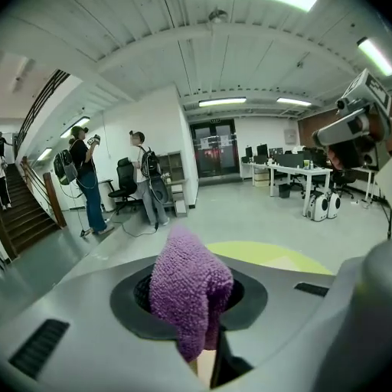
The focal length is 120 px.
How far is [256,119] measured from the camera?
3925 mm

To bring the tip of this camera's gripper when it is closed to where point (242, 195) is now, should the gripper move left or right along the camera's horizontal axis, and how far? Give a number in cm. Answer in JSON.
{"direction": "right", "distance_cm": 125.3}

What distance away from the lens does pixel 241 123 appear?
403.4 centimetres

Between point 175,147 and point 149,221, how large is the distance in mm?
1622

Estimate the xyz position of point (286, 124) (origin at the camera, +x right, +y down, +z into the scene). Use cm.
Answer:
(391.1, -302.8, 377.1)

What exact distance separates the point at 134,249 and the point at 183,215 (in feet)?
3.69

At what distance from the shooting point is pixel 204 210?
2457mm

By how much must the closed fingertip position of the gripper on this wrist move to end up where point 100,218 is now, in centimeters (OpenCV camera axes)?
(-137.2, 27.8, 123.1)

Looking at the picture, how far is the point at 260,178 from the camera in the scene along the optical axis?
3.45 meters

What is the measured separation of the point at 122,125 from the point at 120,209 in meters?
1.98

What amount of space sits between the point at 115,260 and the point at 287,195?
11.513ft

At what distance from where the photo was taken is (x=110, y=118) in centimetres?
205.3

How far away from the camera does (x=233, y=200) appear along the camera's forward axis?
280.7 cm

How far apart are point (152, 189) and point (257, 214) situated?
6.299 feet

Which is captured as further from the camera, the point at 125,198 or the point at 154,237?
the point at 125,198

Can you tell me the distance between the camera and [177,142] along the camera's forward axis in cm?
221.0

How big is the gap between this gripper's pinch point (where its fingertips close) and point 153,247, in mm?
1631

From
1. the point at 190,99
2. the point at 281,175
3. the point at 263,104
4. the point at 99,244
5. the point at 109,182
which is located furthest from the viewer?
the point at 281,175

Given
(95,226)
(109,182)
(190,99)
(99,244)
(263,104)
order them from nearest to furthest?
(99,244)
(95,226)
(109,182)
(190,99)
(263,104)

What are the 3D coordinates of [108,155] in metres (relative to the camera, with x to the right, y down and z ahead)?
(-2.166, -1.012, 2.326)

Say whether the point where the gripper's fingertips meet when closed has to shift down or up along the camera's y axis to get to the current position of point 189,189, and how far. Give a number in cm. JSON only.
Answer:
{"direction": "up", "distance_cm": 19.6}

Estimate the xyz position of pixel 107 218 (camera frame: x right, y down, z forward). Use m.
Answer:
(-1.746, 0.454, 1.898)

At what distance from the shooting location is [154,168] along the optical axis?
1787 millimetres

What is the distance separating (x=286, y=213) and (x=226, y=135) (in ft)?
12.53

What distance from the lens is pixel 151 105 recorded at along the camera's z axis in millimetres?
1986

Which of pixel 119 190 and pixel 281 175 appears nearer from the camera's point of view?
pixel 119 190

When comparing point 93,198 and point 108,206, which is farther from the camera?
point 108,206
